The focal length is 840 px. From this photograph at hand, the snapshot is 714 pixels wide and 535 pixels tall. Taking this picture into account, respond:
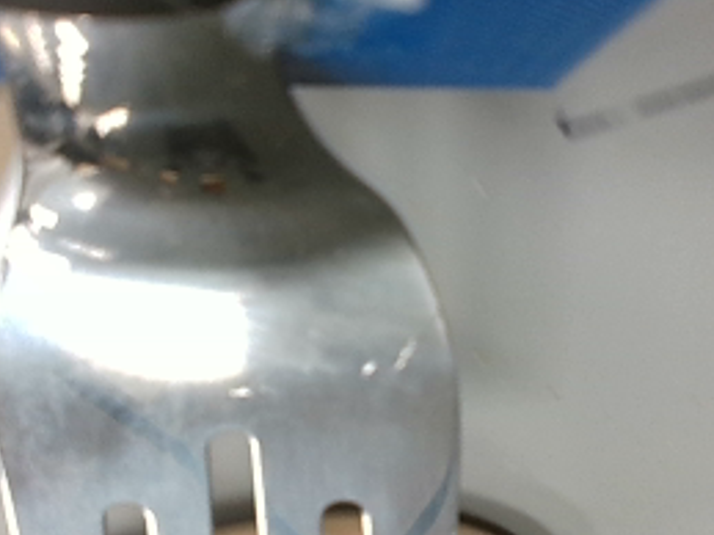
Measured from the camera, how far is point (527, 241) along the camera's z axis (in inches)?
5.74

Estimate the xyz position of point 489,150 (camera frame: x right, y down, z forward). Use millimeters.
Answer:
(21, -19, 134)

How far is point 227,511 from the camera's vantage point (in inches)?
7.17

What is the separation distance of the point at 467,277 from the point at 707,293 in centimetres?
4.6

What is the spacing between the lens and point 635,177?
140 mm

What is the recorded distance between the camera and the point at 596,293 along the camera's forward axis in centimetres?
15.4

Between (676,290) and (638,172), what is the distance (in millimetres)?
29

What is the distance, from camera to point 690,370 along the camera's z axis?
16.9 cm

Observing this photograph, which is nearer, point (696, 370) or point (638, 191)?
point (638, 191)

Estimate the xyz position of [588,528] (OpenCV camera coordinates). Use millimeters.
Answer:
(55, 62, 200)

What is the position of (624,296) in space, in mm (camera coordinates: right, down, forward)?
(49, 5, 155)

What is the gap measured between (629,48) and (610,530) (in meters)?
0.123

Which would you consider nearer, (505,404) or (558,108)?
(558,108)

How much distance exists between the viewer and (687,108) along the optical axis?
0.133m

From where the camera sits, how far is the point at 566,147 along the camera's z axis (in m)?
0.135

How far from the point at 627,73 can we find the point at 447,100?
1.07 inches

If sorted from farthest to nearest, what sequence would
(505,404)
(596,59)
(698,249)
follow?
(505,404) → (698,249) → (596,59)

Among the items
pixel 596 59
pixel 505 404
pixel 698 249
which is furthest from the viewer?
pixel 505 404

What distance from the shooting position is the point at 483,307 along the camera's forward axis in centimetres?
15.5

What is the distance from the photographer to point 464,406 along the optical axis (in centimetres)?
17.1

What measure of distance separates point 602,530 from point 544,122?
0.114 meters

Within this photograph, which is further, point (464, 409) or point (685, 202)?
point (464, 409)

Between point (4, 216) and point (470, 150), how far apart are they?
0.251 ft
